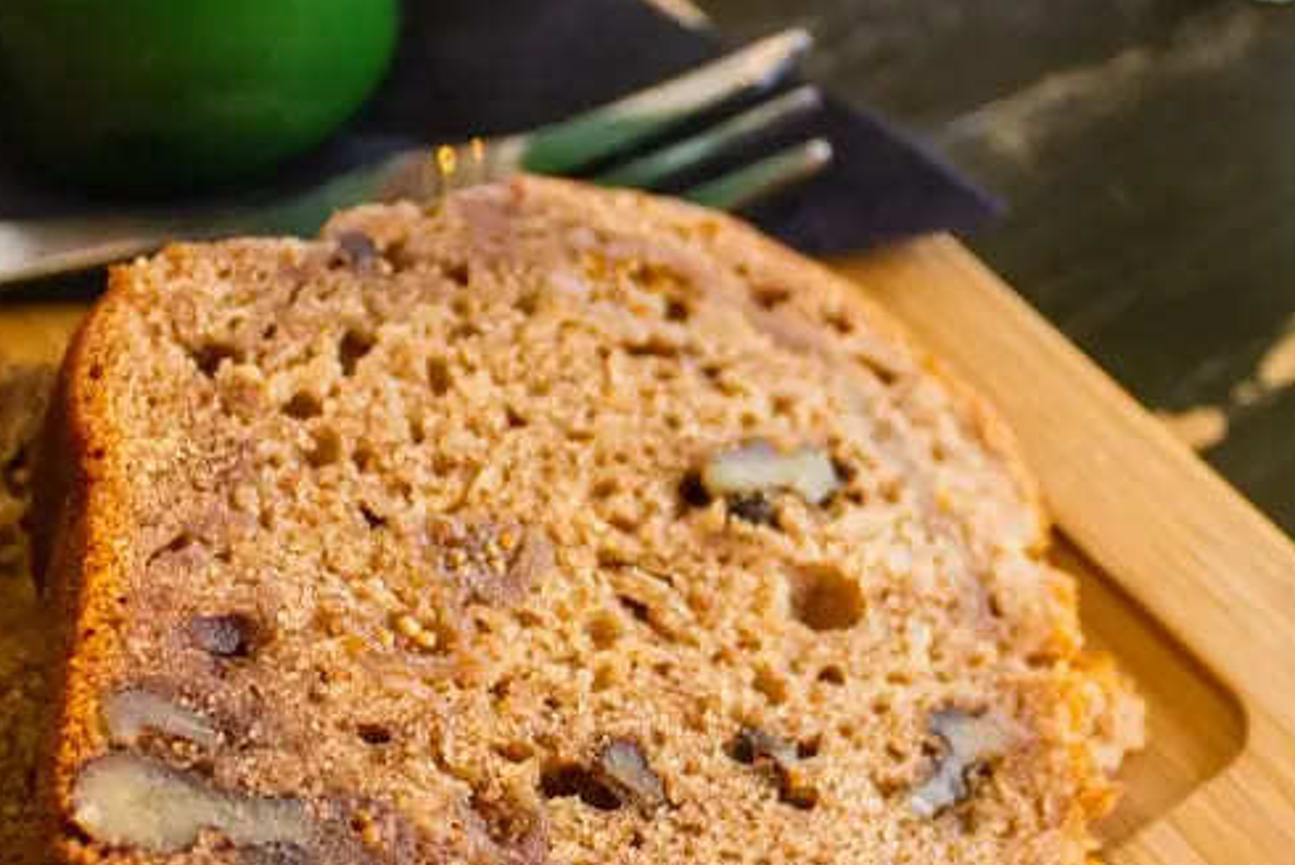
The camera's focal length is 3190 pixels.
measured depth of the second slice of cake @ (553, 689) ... 27.9 centimeters
